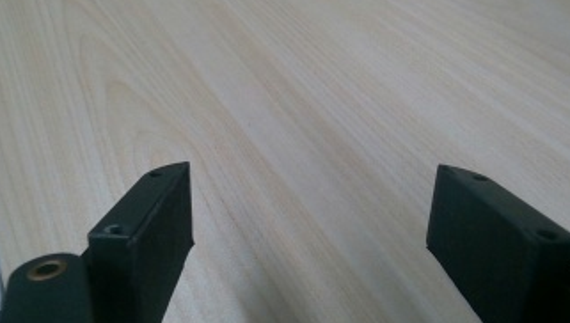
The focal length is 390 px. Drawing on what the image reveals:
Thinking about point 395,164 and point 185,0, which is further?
point 185,0

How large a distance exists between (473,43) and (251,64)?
9.5cm

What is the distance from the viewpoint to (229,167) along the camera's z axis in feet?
0.491

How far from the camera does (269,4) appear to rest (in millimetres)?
193

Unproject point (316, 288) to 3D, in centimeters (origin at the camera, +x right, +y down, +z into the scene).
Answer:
(1.0, 4.1, 12.3)

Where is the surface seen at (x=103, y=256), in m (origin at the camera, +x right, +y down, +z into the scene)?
(-0.031, 0.016, 0.065)

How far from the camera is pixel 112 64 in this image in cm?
18.8

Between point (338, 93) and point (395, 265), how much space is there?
0.237 ft

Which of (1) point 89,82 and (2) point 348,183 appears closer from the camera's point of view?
(2) point 348,183

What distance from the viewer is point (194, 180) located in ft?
0.489

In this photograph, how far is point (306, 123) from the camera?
6.09 inches

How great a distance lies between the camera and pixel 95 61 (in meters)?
0.190

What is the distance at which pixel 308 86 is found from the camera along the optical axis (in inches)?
6.46

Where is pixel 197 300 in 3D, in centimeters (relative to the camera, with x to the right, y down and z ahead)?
(-2.9, 4.6, 12.6)

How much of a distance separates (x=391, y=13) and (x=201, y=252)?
13.5 centimetres

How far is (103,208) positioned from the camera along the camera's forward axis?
0.486ft

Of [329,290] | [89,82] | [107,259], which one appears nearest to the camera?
[107,259]

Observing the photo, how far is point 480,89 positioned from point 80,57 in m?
0.187

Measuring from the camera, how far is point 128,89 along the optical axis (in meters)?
0.178

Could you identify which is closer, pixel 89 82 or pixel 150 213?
pixel 150 213

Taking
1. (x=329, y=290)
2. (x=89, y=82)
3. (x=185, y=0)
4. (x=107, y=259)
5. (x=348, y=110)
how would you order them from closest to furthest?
1. (x=107, y=259)
2. (x=329, y=290)
3. (x=348, y=110)
4. (x=89, y=82)
5. (x=185, y=0)

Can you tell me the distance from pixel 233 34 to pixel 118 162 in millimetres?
81

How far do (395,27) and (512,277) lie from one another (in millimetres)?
131
